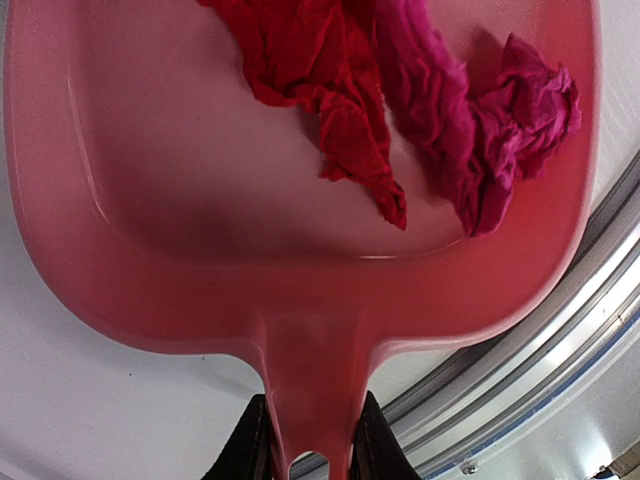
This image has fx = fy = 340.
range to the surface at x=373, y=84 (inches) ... 2.6
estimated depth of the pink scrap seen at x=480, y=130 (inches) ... 2.6
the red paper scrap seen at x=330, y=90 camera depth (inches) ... 2.6
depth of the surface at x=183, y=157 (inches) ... 3.1
